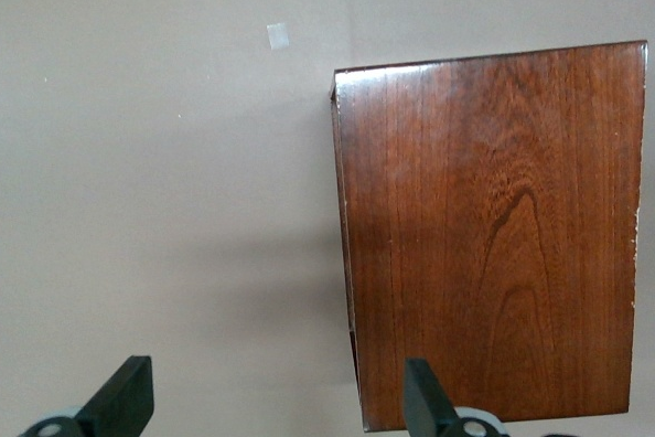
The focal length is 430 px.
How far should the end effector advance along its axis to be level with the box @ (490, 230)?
The gripper's remaining advance to be level with the box @ (490, 230) is 21.5 cm.
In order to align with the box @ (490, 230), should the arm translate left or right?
To center on the box @ (490, 230), the arm must translate right.
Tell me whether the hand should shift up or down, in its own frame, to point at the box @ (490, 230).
To aim directly at the box @ (490, 230), the end effector must shift, in its own frame, up.
